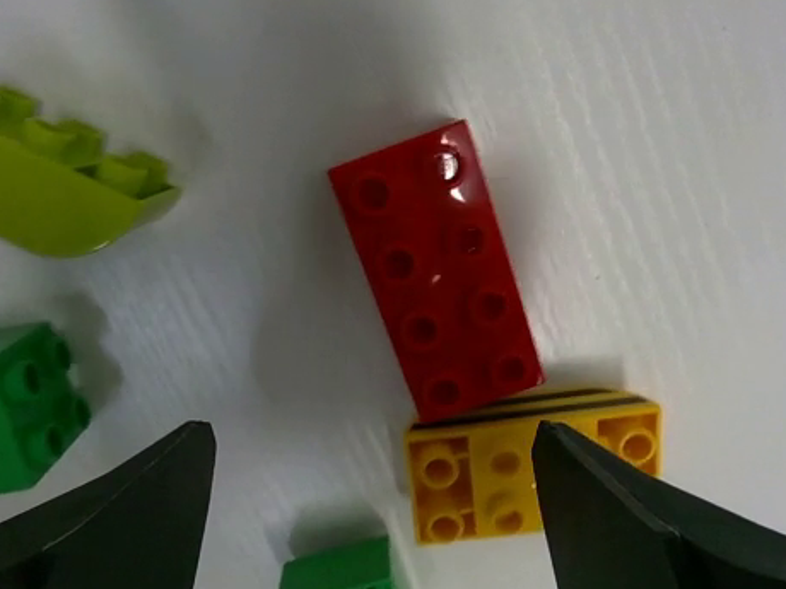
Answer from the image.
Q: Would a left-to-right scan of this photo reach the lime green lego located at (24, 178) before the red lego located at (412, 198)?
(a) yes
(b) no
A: a
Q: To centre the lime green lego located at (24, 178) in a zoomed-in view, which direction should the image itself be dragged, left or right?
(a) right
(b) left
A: a
